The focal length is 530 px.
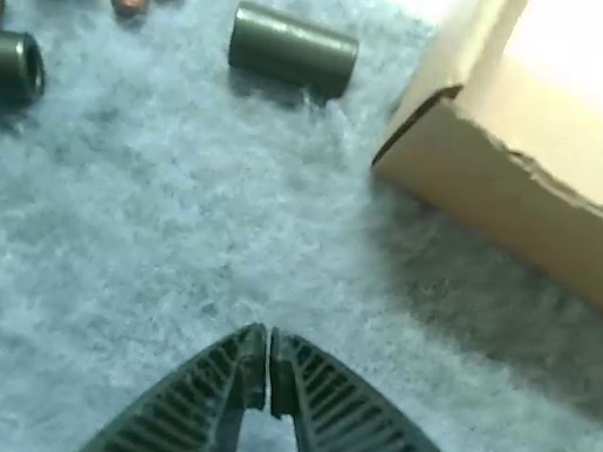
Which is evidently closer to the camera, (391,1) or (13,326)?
(13,326)

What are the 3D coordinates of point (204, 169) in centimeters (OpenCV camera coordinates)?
(-2.6, -1.5, 14.4)

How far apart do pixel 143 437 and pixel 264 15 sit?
108 mm

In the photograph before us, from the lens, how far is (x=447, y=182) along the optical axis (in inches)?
5.23

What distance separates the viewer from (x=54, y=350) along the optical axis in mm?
129

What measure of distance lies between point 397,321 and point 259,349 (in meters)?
0.047

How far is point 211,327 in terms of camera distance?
0.137 metres

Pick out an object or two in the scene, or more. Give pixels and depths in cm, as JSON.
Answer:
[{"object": "lone sleeve", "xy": [293, 48], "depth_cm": 14.3}]

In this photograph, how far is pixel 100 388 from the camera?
0.129 metres

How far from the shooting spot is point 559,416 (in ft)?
0.491

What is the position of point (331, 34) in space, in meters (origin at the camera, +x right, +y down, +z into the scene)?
(0.008, -0.052, 0.146)

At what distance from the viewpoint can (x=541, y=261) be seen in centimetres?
15.0

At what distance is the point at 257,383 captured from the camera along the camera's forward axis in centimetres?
11.4

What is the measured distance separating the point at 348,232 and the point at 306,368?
0.048m

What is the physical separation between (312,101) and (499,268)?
7.3cm

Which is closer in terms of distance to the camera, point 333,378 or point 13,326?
point 333,378

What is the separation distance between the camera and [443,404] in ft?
0.473

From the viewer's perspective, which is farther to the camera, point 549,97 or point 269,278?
point 549,97
